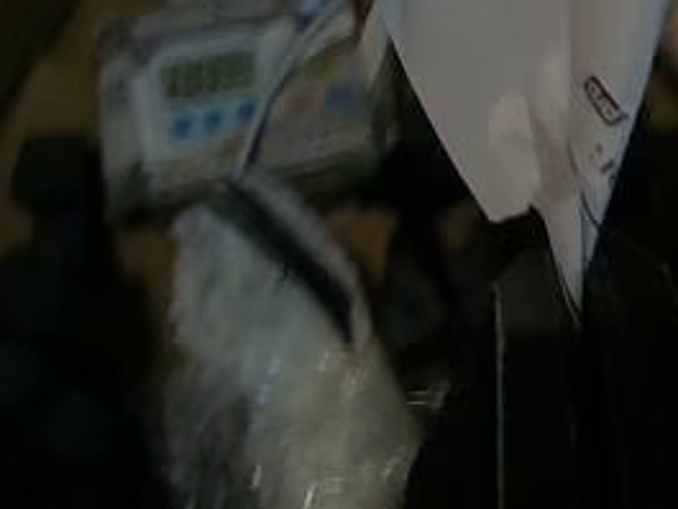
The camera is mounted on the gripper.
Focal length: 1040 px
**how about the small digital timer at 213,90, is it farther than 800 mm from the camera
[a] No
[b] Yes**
a

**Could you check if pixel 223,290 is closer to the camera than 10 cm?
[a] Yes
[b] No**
b

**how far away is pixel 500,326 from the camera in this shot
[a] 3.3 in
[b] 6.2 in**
a

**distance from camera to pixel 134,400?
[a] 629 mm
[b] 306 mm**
b

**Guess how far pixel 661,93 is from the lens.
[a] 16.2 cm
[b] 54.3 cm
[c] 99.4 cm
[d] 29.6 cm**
d

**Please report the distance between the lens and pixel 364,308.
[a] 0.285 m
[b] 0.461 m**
a

